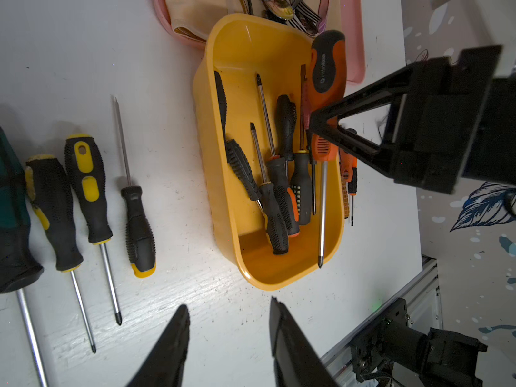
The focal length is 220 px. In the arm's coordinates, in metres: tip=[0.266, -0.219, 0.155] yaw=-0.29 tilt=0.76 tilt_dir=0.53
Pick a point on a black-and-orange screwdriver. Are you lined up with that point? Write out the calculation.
Black-and-orange screwdriver: pixel (327, 66)
Going straight down, the gripper lands at: (158, 256)
Error right in the picture ≈ 0.095 m
Error up in the picture ≈ 0.142 m
Picture right, in the arm's axes = (cos(yaw), sin(yaw)) = (cos(-0.29), sin(-0.29)) = (0.958, -0.286)
Picture up, in the arm's axes = (-sin(yaw), cos(yaw)) = (0.286, 0.958)
Move = error right × picture right + error up × picture up = 0.095 × (0.958, -0.286) + 0.142 × (0.286, 0.958) = (0.132, 0.109) m
New position = tip + move = (0.266, -0.219) + (0.132, 0.109) = (0.398, -0.110) m
Length of the move = √(0.132² + 0.109²) = 0.171 m
Lined up (within 0.02 m)? 0.171 ≥ 0.02, so no
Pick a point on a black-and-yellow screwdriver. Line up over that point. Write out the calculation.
Black-and-yellow screwdriver: pixel (82, 153)
Going straight down, the gripper lands at: (158, 256)
Error right in the picture ≈ -0.060 m
Error up in the picture ≈ 0.080 m
Picture right, in the arm's axes = (cos(yaw), sin(yaw)) = (cos(-0.29), sin(-0.29)) = (0.958, -0.286)
Picture up, in the arm's axes = (-sin(yaw), cos(yaw)) = (0.286, 0.958)
Move = error right × picture right + error up × picture up = -0.060 × (0.958, -0.286) + 0.080 × (0.286, 0.958) = (-0.035, 0.094) m
New position = tip + move = (0.266, -0.219) + (-0.035, 0.094) = (0.231, -0.125) m
Length of the move = √((-0.035)² + 0.094²) = 0.100 m
Lined up already (within 0.02 m)? 0.100 ≥ 0.02, so no
